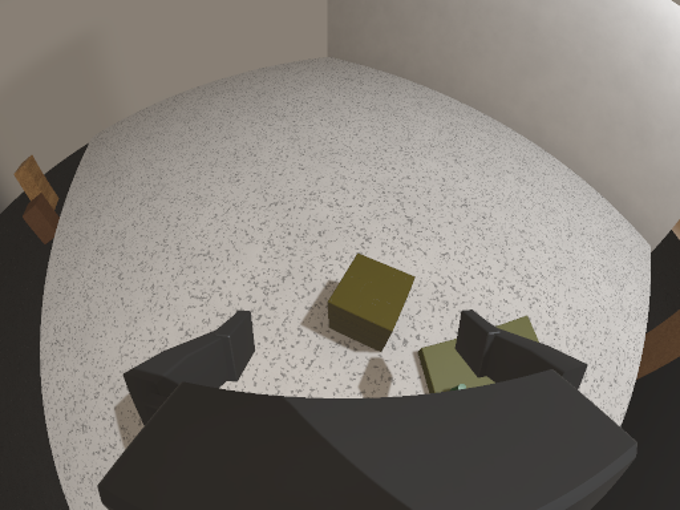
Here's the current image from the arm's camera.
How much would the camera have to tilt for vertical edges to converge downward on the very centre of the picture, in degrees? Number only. 38
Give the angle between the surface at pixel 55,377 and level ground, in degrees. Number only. 0
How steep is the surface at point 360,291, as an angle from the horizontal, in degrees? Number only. 0
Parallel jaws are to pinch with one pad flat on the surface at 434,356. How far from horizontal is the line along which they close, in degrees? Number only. 90
